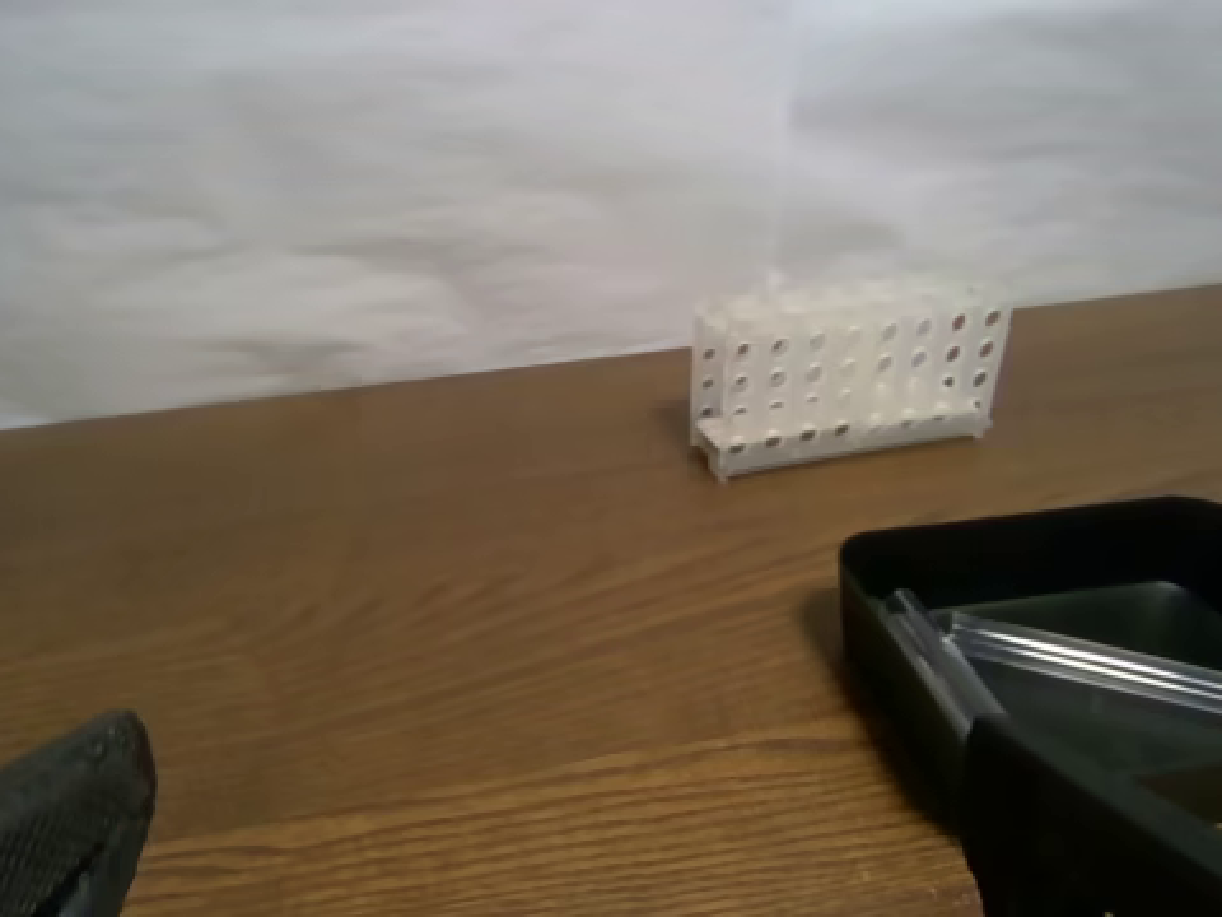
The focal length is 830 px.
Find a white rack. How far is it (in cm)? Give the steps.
Position in the image: (851, 368)
Edges: (836, 286), (863, 449)
Size in pixels = sqrt((863 - 836)^2 + (449 - 286)^2) = 165 px
Physical size: about 10.0 cm
Distance = focal length * physical size / size in pixels = 830 * 10.0 / 165 = 50.3 cm
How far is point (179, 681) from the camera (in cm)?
36.2
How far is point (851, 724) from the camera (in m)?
0.32
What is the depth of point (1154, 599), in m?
0.37
